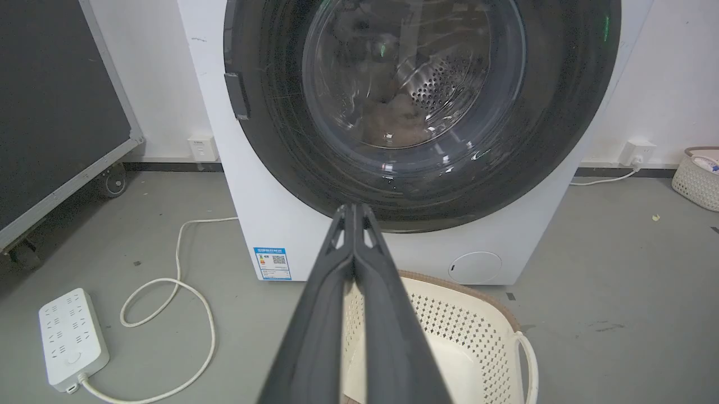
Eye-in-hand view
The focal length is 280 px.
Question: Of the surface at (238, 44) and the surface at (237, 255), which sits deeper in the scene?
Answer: The surface at (237, 255) is more distant.

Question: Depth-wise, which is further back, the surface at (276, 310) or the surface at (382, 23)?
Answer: My answer is the surface at (276, 310).

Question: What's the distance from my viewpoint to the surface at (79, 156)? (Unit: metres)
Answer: Estimated at 0.807 m.

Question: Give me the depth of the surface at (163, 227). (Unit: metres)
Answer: About 0.870 m from the camera.

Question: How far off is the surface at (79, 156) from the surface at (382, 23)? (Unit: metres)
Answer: They're about 0.996 m apart.

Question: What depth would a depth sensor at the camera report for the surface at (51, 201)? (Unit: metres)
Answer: Approximately 0.721 m.

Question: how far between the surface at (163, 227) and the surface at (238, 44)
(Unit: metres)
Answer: Around 0.768 m, point to point.

